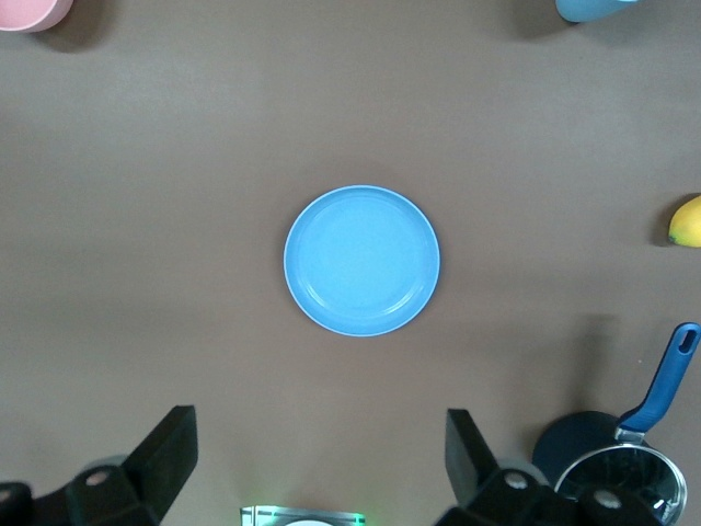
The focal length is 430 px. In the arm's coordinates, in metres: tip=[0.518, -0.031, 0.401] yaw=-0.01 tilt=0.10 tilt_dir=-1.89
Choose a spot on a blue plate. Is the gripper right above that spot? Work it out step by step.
Blue plate: at (362, 249)
Going straight down, the gripper lands at: (351, 244)
Gap right in the picture ≈ 0.014 m
Gap up in the picture ≈ -0.006 m
Picture right, in the arm's axes = (cos(yaw), sin(yaw)) = (cos(-0.01), sin(-0.01)) = (1.000, -0.010)
Picture up, in the arm's axes = (-sin(yaw), cos(yaw)) = (0.010, 1.000)
Move = gap right · picture right + gap up · picture up = 0.014 · (1.000, -0.010) + (-0.006) · (0.010, 1.000) = (0.014, -0.006) m
Target = tip + move = (0.518, -0.031) + (0.014, -0.006) = (0.532, -0.037) m
Distance to move = √(0.014² + (-0.006)²) = 0.015 m
Lined up (within 0.02 m)? 0.015 < 0.02, so yes
